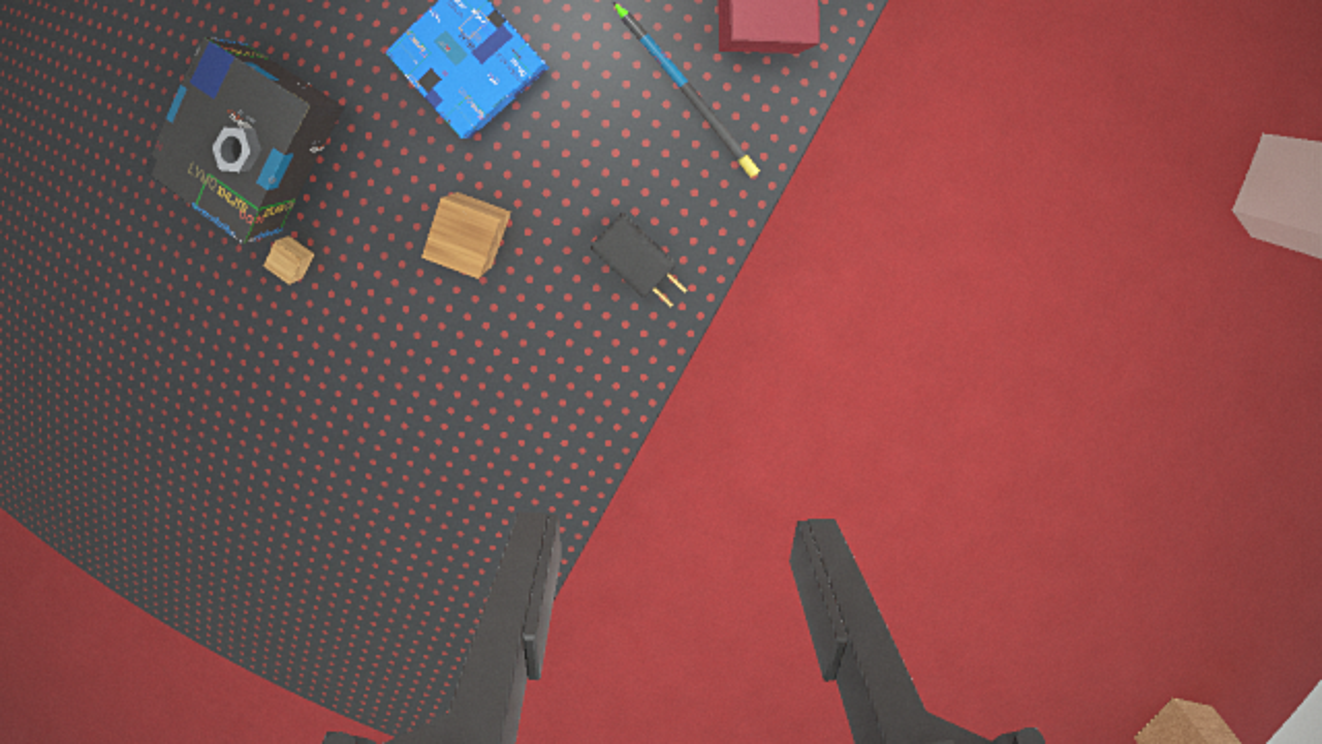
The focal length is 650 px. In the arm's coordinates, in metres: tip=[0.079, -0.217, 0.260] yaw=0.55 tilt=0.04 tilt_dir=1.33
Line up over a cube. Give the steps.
Cube: pixel (465, 234)
Where the gripper would land: (644, 265)
Error right in the picture ~ -0.106 m
Error up in the picture ~ 0.020 m
Picture right, in the arm's axes = (cos(yaw), sin(yaw)) = (cos(0.55), sin(0.55)) = (0.853, 0.523)
Picture up, in the arm's axes = (-sin(yaw), cos(yaw)) = (-0.523, 0.853)
Move = error right * picture right + error up * picture up = -0.106 * (0.853, 0.523) + 0.020 * (-0.523, 0.853) = (-0.101, -0.038) m
New position = tip + move = (0.079, -0.217) + (-0.101, -0.038) = (-0.022, -0.255) m
Distance to move = sqrt((-0.101)**2 + (-0.038)**2) = 0.108 m
Lined up to begin with (within 0.02 m)? 0.108 >= 0.02, so no
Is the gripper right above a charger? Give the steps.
Charger: pixel (635, 257)
Where the gripper would land: (644, 265)
Error right in the picture ~ -0.005 m
Error up in the picture ~ 0.005 m
Picture right, in the arm's axes = (cos(yaw), sin(yaw)) = (cos(0.55), sin(0.55)) = (0.853, 0.523)
Picture up, in the arm's axes = (-sin(yaw), cos(yaw)) = (-0.523, 0.853)
Move = error right * picture right + error up * picture up = -0.005 * (0.853, 0.523) + 0.005 * (-0.523, 0.853) = (-0.007, 0.002) m
New position = tip + move = (0.079, -0.217) + (-0.007, 0.002) = (0.072, -0.215) m
Distance to move = sqrt((-0.007)**2 + 0.002**2) = 0.007 m
Lined up (within 0.02 m)? 0.007 < 0.02, so yes
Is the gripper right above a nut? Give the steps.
Nut: pixel (226, 147)
Where the gripper would land: (644, 265)
Error right in the picture ~ -0.256 m
Error up in the picture ~ 0.081 m
Picture right, in the arm's axes = (cos(yaw), sin(yaw)) = (cos(0.55), sin(0.55)) = (0.853, 0.523)
Picture up, in the arm's axes = (-sin(yaw), cos(yaw)) = (-0.523, 0.853)
Move = error right * picture right + error up * picture up = -0.256 * (0.853, 0.523) + 0.081 * (-0.523, 0.853) = (-0.261, -0.065) m
New position = tip + move = (0.079, -0.217) + (-0.261, -0.065) = (-0.182, -0.282) m
Distance to move = sqrt((-0.261)**2 + (-0.065)**2) = 0.269 m
Lined up (within 0.02 m)? 0.269 >= 0.02, so no
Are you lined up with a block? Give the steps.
Block: pixel (769, 25)
Where the gripper would land: (644, 265)
Error right in the picture ~ 0.062 m
Error up in the picture ~ 0.146 m
Picture right, in the arm's axes = (cos(yaw), sin(yaw)) = (cos(0.55), sin(0.55)) = (0.853, 0.523)
Picture up, in the arm's axes = (-sin(yaw), cos(yaw)) = (-0.523, 0.853)
Move = error right * picture right + error up * picture up = 0.062 * (0.853, 0.523) + 0.146 * (-0.523, 0.853) = (-0.023, 0.157) m
New position = tip + move = (0.079, -0.217) + (-0.023, 0.157) = (0.056, -0.060) m
Distance to move = sqrt((-0.023)**2 + 0.157**2) = 0.159 m
Lined up (within 0.02 m)? 0.159 >= 0.02, so no
